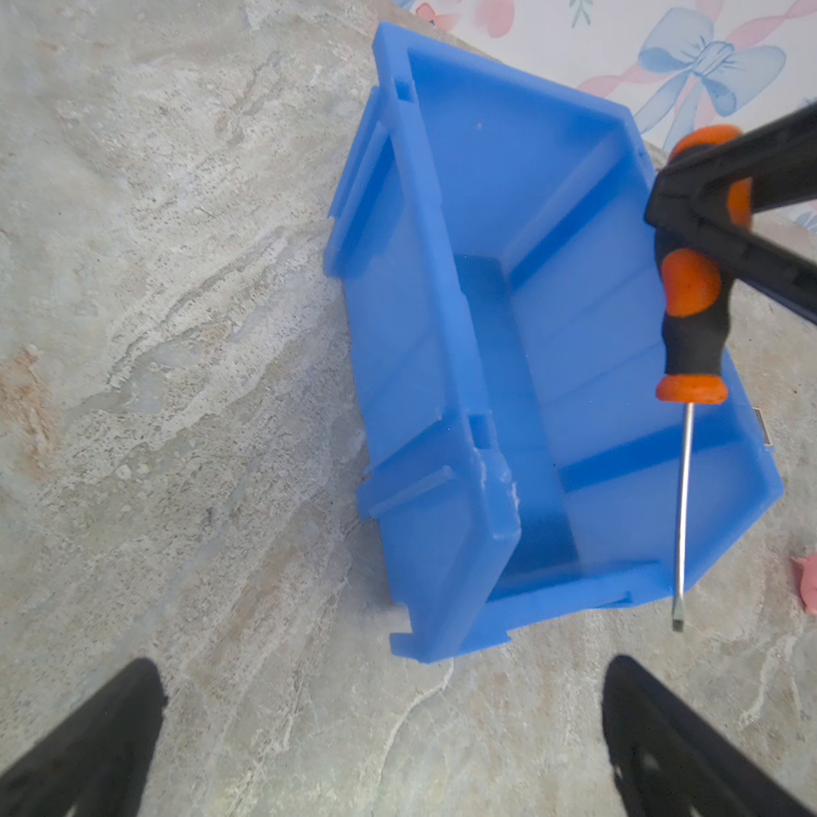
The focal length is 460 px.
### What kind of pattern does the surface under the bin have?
Mottled, stone-like veining

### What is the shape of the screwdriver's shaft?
Long, thin and straight

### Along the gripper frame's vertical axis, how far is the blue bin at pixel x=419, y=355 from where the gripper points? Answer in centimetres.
3 cm up

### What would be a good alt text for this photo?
A black gripper holds an orange and black screwdriver over an empty blue plastic bin.

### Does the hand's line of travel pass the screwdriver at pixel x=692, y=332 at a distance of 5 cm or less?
no

